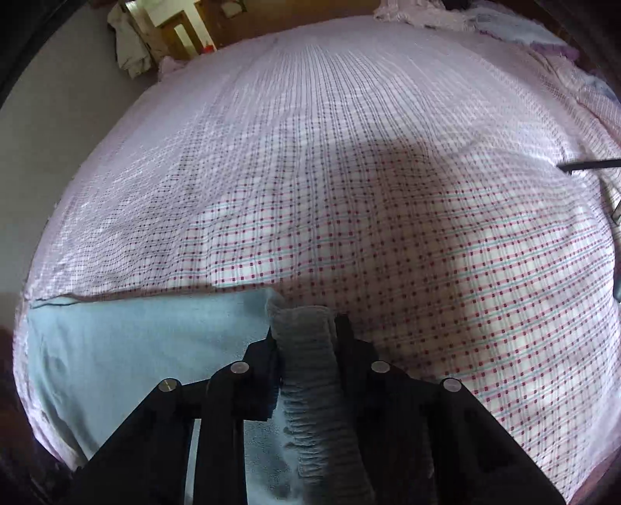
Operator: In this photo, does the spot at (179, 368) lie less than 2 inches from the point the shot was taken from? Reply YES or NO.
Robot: NO
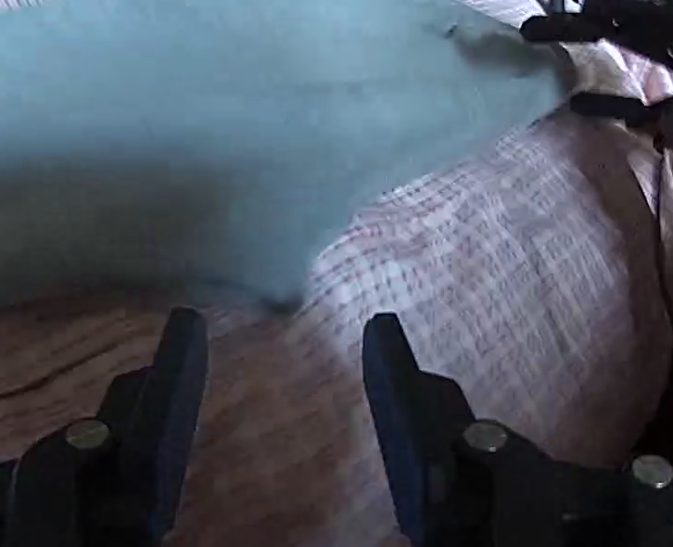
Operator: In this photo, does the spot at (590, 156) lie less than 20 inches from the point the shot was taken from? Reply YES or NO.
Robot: YES
